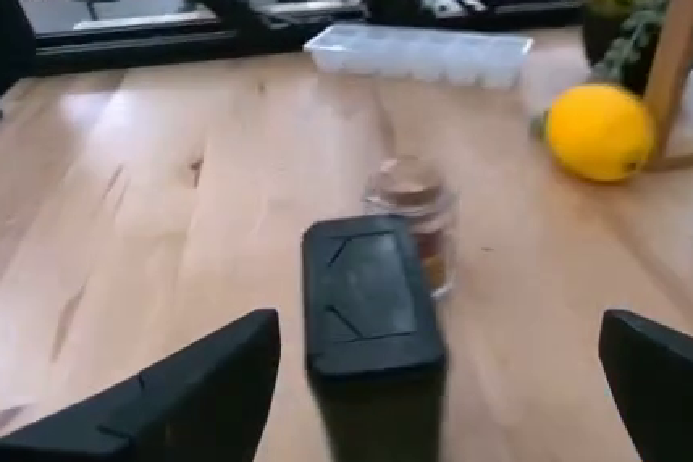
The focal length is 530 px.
Operator: Is the lemon's width under 2 cm? Format: JSON
Robot: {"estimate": false}
